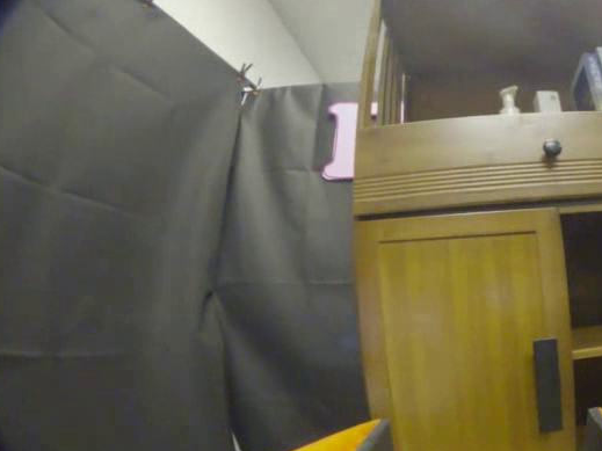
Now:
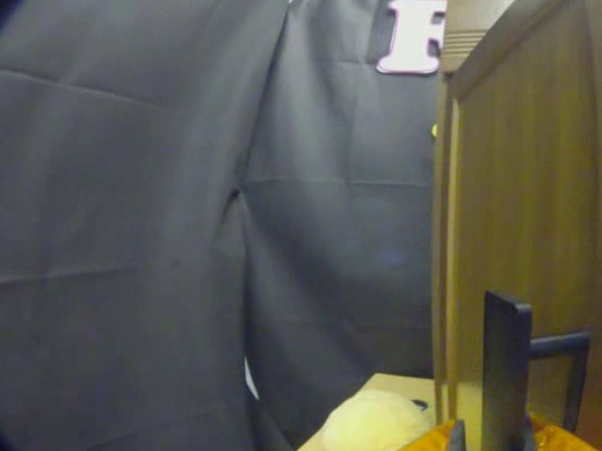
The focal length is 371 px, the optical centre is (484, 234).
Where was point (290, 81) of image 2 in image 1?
[248, 189]
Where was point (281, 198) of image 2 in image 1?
[249, 296]
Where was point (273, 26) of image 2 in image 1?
[228, 131]
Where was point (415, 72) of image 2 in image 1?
[356, 176]
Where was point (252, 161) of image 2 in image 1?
[221, 263]
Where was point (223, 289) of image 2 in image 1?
[207, 375]
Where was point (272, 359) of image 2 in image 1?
[256, 432]
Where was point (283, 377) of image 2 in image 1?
[267, 446]
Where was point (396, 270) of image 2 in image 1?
[355, 356]
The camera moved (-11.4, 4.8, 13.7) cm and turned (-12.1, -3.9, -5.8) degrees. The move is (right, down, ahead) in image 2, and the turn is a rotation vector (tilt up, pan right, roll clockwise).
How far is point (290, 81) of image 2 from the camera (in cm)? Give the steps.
In image 1: (248, 189)
Lens distortion: too large to triangulate
Depth by eye ≈ 98.1 cm
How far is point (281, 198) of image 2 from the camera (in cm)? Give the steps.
In image 1: (249, 296)
Lens distortion: too large to triangulate
Depth by eye ≈ 95.1 cm
